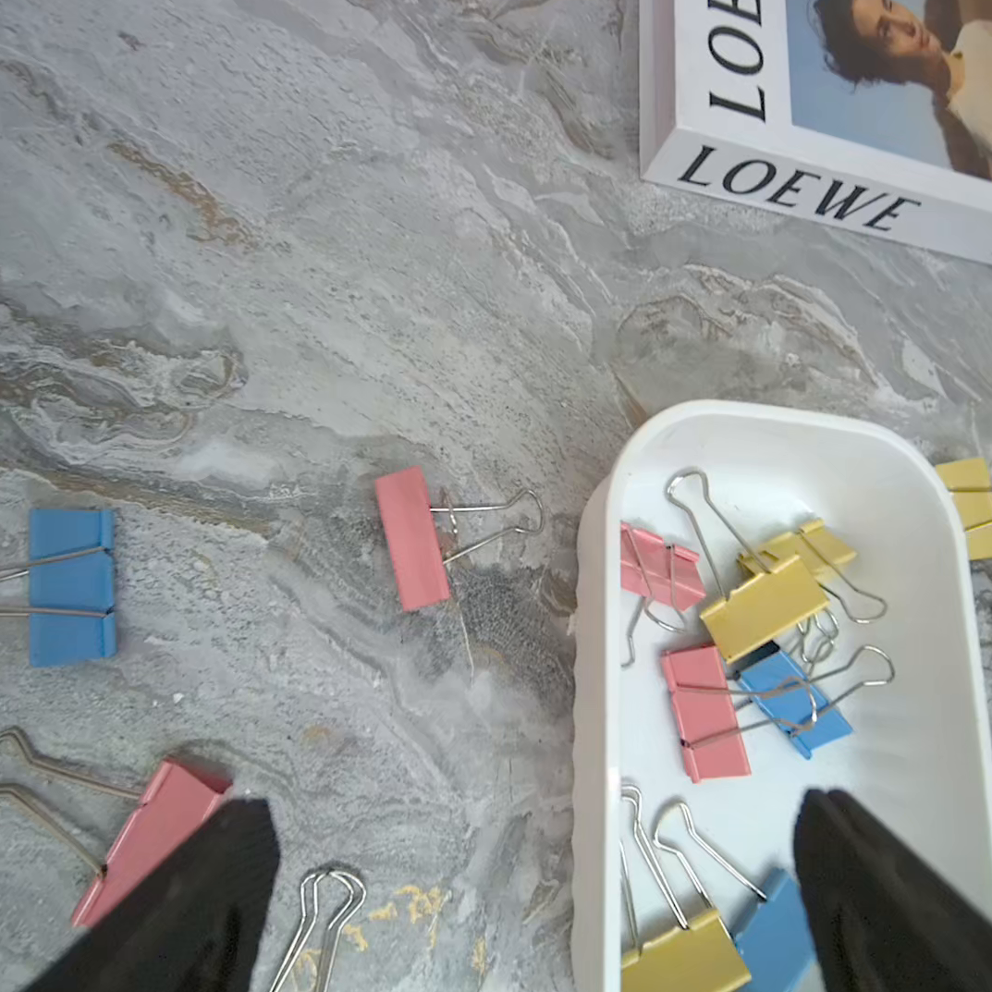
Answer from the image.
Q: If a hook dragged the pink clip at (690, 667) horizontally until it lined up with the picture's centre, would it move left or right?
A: Left
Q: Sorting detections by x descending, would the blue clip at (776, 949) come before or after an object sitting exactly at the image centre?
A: Before
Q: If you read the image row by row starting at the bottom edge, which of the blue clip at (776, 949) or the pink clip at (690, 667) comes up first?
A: The blue clip
